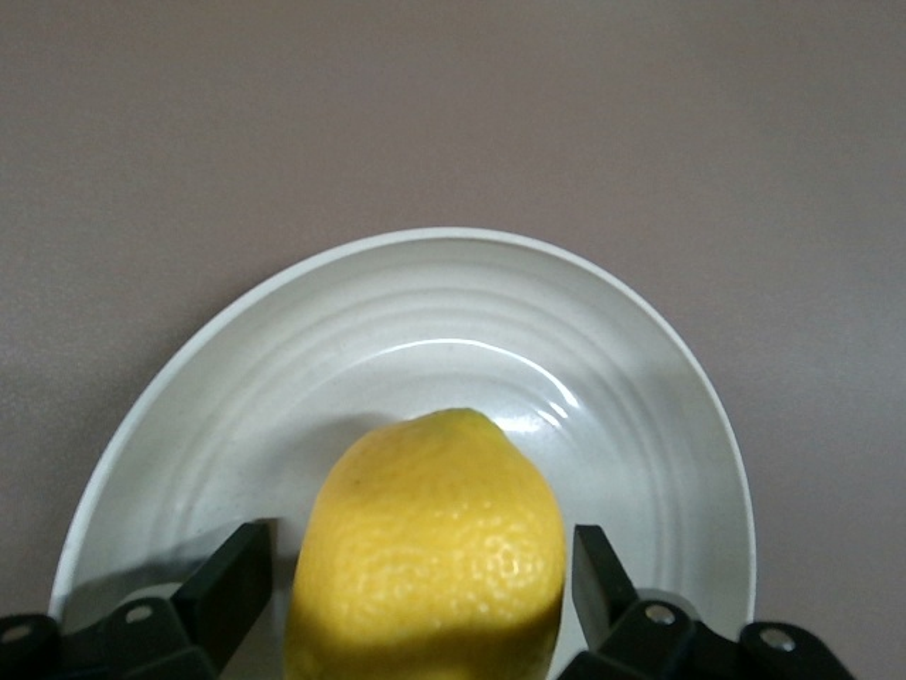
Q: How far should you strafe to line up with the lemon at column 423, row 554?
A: Right by 0.004m.
